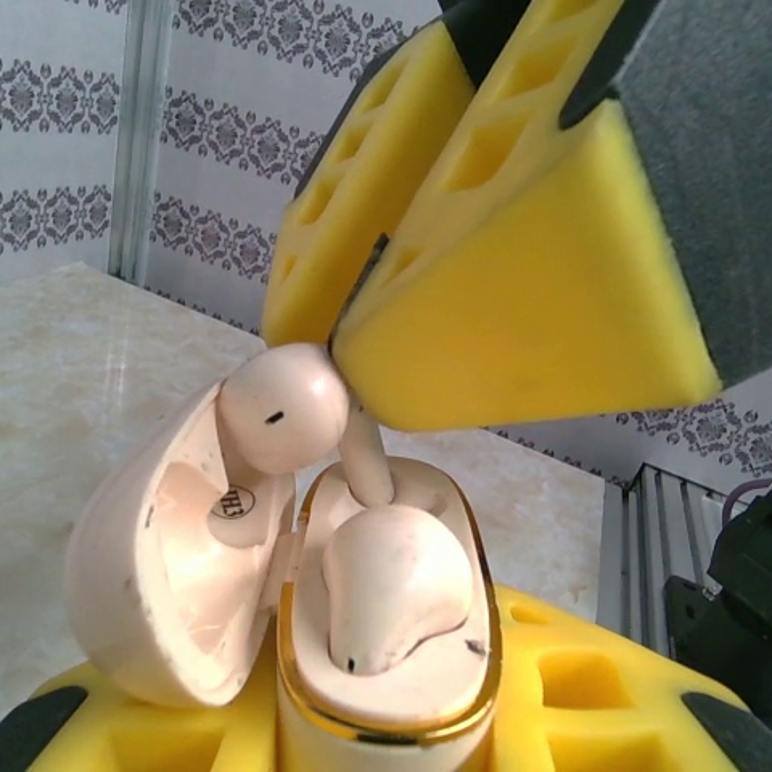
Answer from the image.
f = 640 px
The range from the camera to the cream earbud at (396, 566) is 6 cm.
